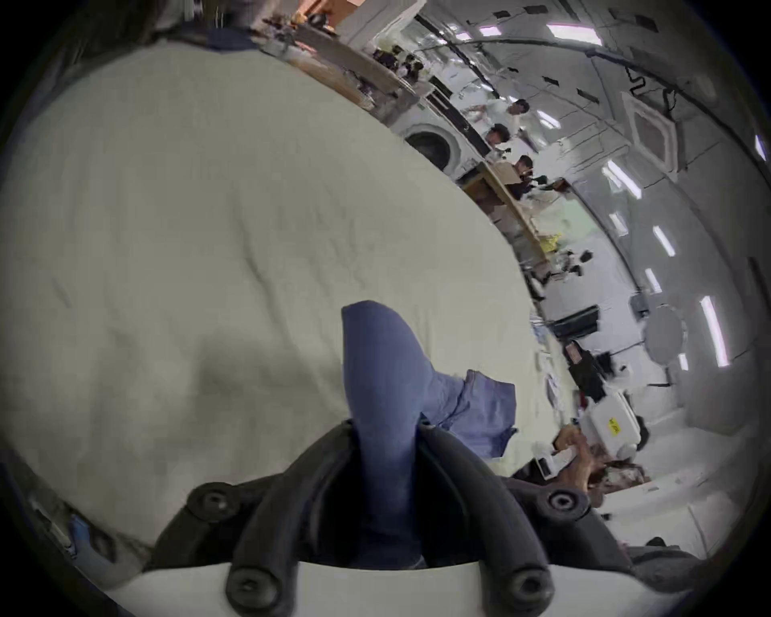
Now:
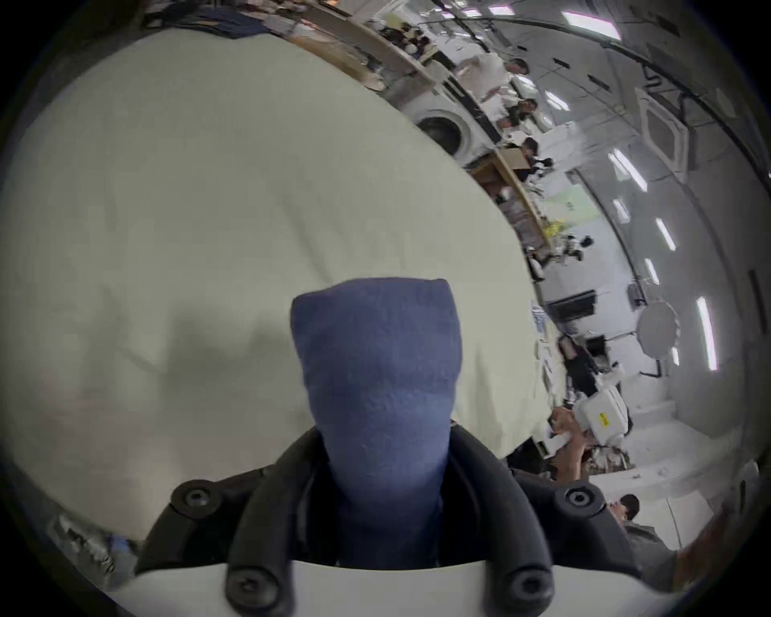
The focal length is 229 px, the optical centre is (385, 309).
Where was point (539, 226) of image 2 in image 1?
[536, 243]
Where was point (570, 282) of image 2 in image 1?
[571, 299]
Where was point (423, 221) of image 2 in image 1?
[387, 207]
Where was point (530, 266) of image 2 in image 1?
[529, 284]
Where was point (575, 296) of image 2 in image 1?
[577, 313]
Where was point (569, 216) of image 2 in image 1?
[566, 233]
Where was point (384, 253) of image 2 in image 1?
[328, 226]
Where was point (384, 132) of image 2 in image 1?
[356, 133]
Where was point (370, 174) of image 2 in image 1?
[328, 160]
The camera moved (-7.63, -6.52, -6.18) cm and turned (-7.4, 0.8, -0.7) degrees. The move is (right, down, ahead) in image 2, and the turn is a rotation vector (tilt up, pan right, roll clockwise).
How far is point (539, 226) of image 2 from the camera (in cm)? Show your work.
Match in image 1: (536, 243)
Lens distortion: too large to triangulate
Depth ≈ 180.6 cm
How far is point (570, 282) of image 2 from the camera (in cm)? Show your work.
Match in image 1: (571, 299)
Lens distortion: too large to triangulate
Depth ≈ 390.1 cm
